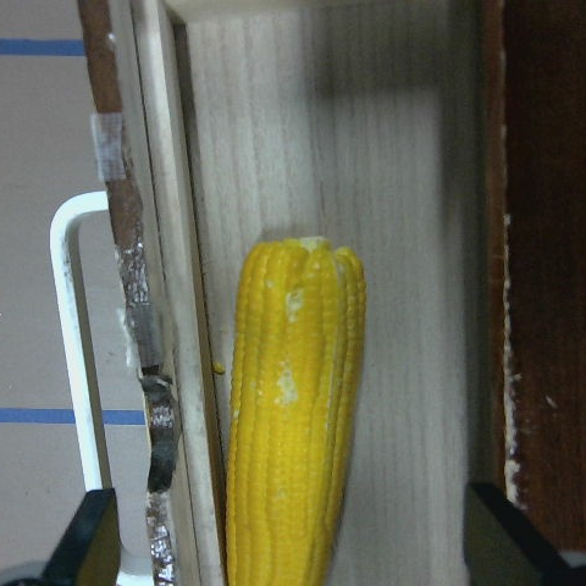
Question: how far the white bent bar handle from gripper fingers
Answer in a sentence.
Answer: Distance from the claw tips to the white bent bar handle is estimated at 13.2 centimeters.

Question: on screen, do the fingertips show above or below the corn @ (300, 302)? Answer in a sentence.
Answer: In the photo, the fingertips are below the corn @ (300, 302).

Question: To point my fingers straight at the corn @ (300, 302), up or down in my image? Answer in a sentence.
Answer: For the fingers to point right at the corn, the wrist-cam view says move up.

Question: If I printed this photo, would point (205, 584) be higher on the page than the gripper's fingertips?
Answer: No.

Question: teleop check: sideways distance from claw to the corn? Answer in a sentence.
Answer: Laterally, the corn lies away from the gripper tips by 0.9 centimeters to the right.

